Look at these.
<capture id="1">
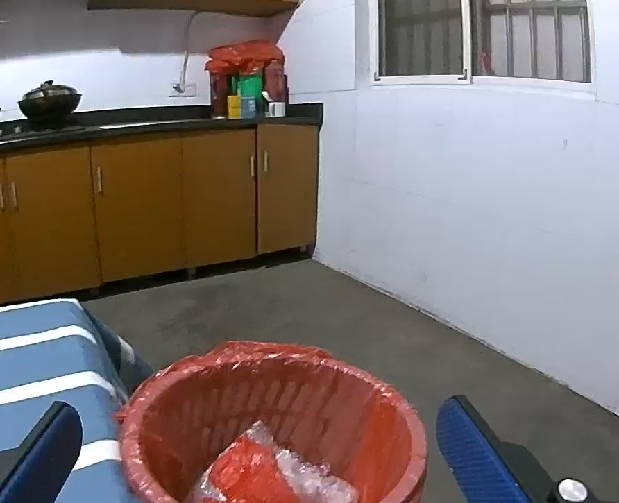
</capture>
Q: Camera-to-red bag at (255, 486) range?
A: 0.34 m
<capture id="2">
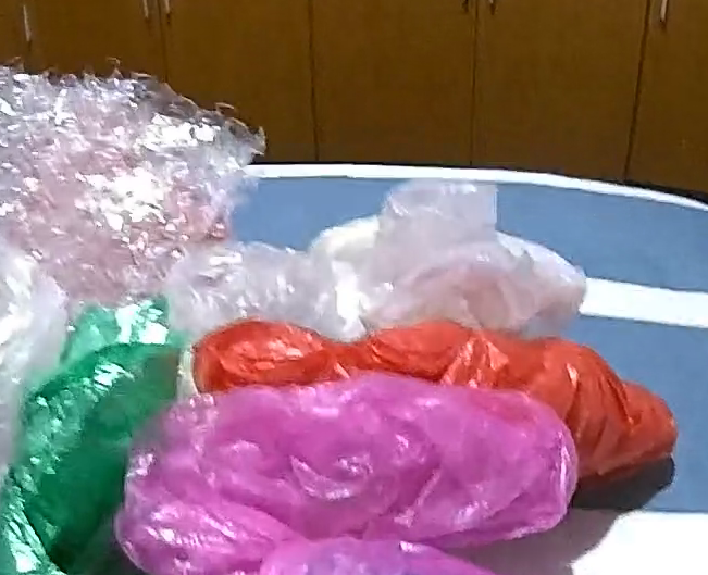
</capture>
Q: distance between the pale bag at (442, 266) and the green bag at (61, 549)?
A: 0.11 m
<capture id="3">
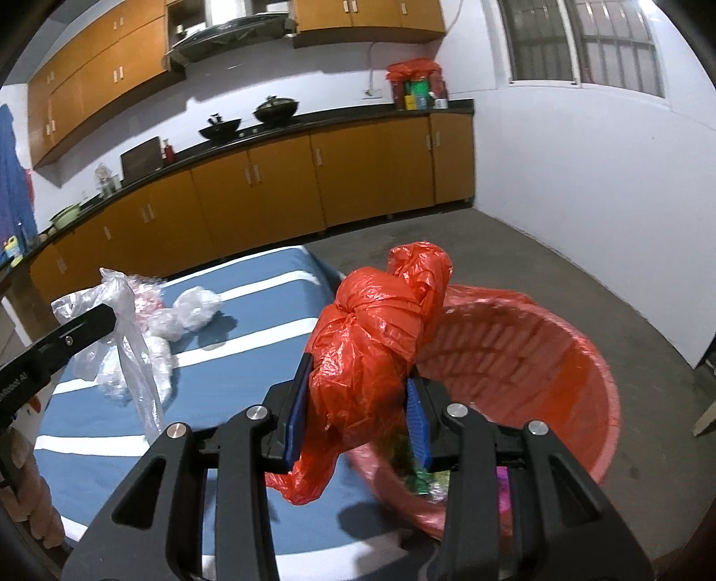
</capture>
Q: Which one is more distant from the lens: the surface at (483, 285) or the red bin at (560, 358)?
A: the surface at (483, 285)
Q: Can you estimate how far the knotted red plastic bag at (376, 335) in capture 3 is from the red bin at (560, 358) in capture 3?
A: 0.30 m
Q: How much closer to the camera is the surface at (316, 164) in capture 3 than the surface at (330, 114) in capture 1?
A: 0.61 m
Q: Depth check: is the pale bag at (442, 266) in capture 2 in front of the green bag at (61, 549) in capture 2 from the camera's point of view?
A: no
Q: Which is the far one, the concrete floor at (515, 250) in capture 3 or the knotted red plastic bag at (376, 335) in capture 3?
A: the concrete floor
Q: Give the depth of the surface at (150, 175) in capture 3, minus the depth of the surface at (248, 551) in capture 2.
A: 1.18 m
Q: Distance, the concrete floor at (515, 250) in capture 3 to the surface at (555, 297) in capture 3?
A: 0.46 m
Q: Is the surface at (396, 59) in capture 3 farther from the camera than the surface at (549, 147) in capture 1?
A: yes
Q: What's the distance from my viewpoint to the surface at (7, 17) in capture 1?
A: 1.61 m
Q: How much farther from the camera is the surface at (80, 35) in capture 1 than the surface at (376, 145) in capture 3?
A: 0.30 m
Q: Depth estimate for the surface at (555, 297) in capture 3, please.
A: 1.01 m
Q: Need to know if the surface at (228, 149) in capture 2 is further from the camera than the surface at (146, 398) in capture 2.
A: yes
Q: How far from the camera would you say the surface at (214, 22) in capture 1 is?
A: 2.31 m
